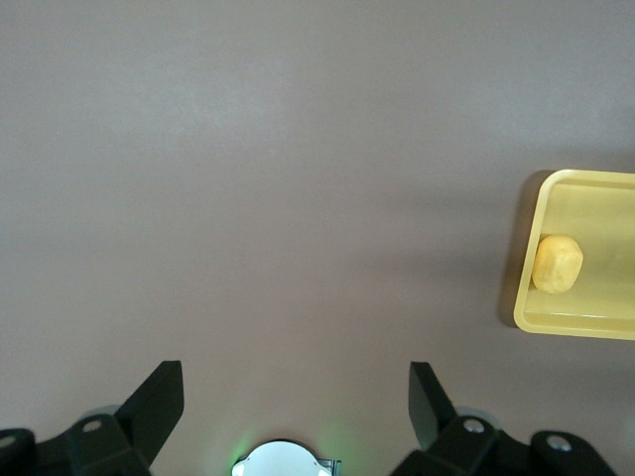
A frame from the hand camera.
true length of the potato = 85 mm
the potato camera depth = 544 mm
